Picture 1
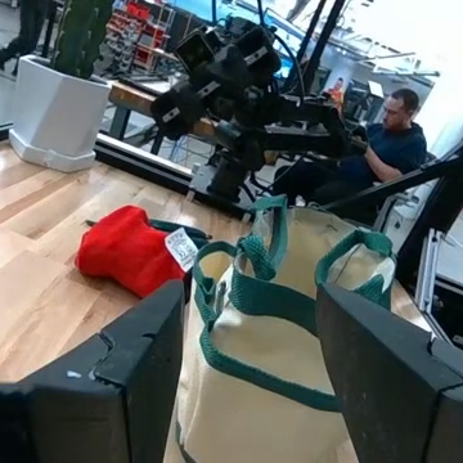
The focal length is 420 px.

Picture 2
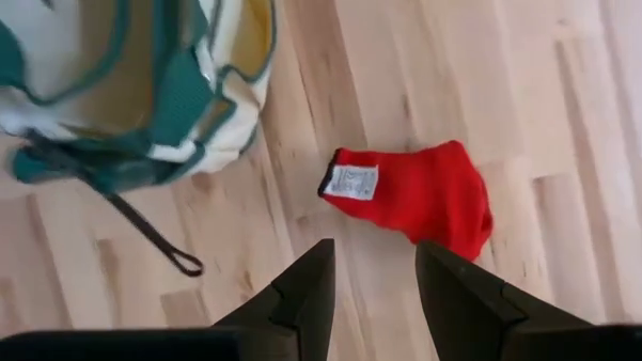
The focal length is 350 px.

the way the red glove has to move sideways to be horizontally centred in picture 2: left.
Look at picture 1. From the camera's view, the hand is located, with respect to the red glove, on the right.
